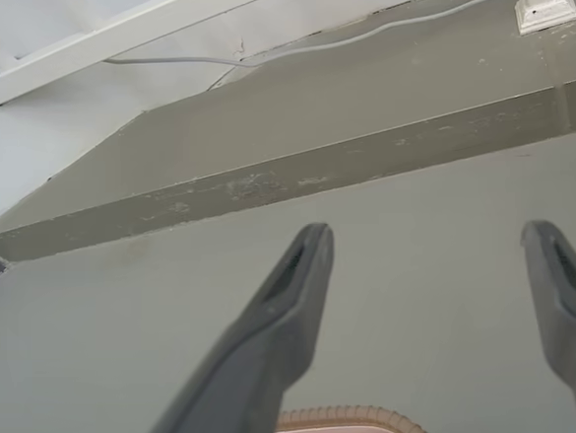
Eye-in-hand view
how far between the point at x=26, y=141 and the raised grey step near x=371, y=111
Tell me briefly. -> Going straight from the point at x=26, y=141 to the raised grey step near x=371, y=111 covers 0.647 m.
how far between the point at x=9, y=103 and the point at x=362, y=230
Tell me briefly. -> Going straight from the point at x=9, y=103 to the point at x=362, y=230 covers 0.662 m.
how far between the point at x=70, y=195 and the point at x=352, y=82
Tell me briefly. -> Going straight from the point at x=70, y=195 to the point at x=352, y=82 covers 0.520 m.
